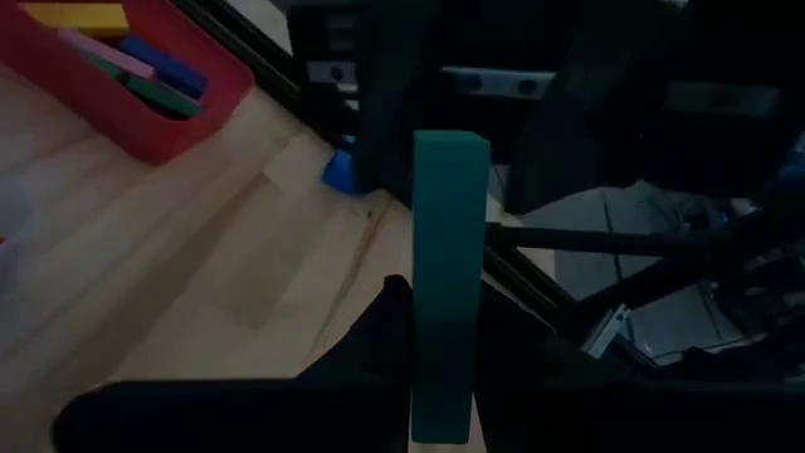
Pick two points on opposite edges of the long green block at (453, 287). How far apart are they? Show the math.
Real span: about 1.4 cm
Edges: (413, 286), (479, 288)
Apparent span = sqrt((479 - 413)^2 + (288 - 286)^2) = 66 px
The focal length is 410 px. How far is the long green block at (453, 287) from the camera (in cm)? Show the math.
Depth = focal length * real span / apparent span = 410 * 1.4 / 66 = 8.7 cm
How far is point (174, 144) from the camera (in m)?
0.347
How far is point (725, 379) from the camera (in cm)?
63.7
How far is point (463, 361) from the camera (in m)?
0.088
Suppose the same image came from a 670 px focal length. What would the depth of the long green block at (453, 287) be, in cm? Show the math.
Depth = focal length * real span / apparent span = 670 * 1.4 / 66 = 14.2 cm
